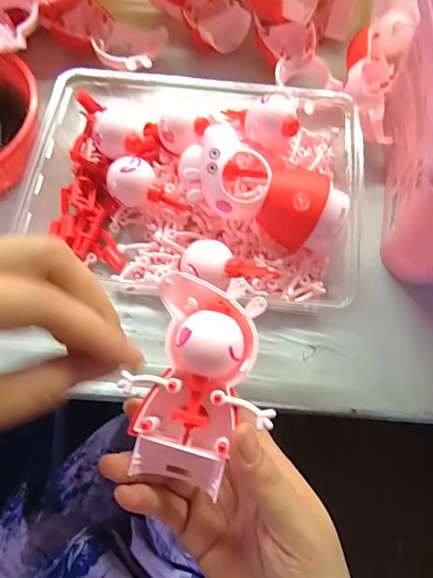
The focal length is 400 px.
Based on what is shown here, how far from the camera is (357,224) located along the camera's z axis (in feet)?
0.834

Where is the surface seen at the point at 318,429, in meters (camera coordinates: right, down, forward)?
(0.224, 0.308, 0.875)

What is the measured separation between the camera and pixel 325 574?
18.2 cm

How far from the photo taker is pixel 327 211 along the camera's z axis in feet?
0.838

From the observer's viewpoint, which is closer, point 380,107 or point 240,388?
point 240,388

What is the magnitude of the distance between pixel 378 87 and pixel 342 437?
716mm

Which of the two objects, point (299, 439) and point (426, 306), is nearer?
point (426, 306)

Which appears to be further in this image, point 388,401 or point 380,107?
point 380,107

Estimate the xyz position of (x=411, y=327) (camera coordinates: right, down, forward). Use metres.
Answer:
(0.135, 0.027, 0.276)

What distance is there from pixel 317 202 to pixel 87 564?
37.2cm

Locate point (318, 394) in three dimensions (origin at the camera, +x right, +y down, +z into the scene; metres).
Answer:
(0.066, 0.069, 0.260)

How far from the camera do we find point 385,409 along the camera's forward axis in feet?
0.849

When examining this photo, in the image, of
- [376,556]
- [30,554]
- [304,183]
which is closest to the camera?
[304,183]

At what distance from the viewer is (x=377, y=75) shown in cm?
33.9

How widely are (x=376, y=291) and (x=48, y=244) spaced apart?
0.222m

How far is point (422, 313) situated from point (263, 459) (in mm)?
167

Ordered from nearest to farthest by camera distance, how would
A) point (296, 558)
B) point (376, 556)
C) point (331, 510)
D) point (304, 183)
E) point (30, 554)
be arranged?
point (296, 558)
point (304, 183)
point (30, 554)
point (376, 556)
point (331, 510)

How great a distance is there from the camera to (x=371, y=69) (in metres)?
0.339

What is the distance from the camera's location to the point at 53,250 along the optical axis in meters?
0.150

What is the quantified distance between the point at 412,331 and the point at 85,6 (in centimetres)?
38.4

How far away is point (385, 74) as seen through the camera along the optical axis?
0.337 m

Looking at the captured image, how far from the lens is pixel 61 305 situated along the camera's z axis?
0.452 ft

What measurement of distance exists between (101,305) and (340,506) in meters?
0.837
